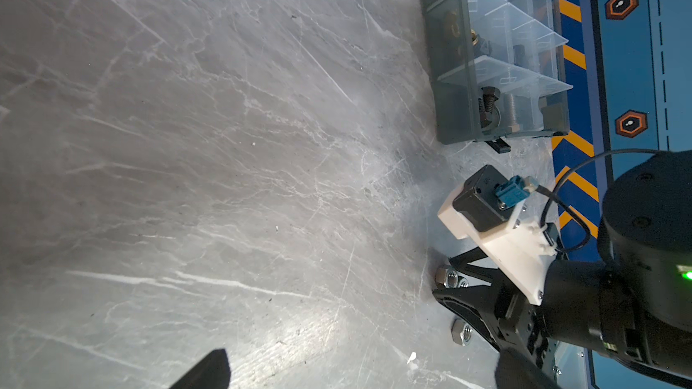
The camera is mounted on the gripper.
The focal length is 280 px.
By how much should the gripper move forward to bring its tips level with the silver nut at pixel 461,329, in cm? Round it.
Answer:
15 centimetres
need to line the fingers up with the silver nut at pixel 461,329, which way, left or right?
Answer:
right
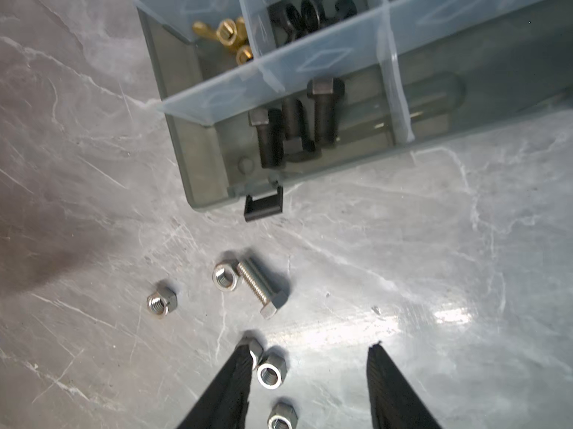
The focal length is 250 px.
By how much should the gripper move forward to bring its tips level with the silver nut at pixel 283,417, in cm? Round it.
Answer:
6 centimetres
need to line the fingers up with the silver bolt at pixel 256,281, which way, left or right?
Answer:
left
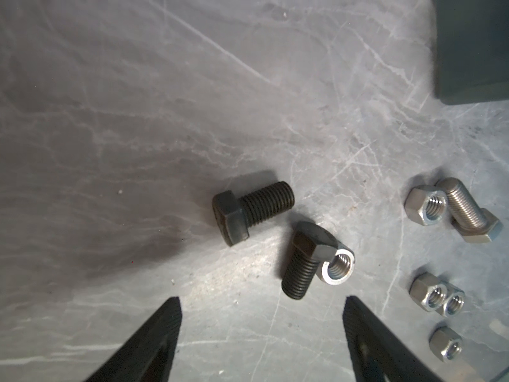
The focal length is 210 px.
By how much should the gripper move forward to bring its tips level with the threaded black hex-head bolt at pixel 238,214, in cm? Round it.
Answer:
2 centimetres
need to line the fingers up with the silver nut at pixel 427,199, which way, left or right?
Answer:
right
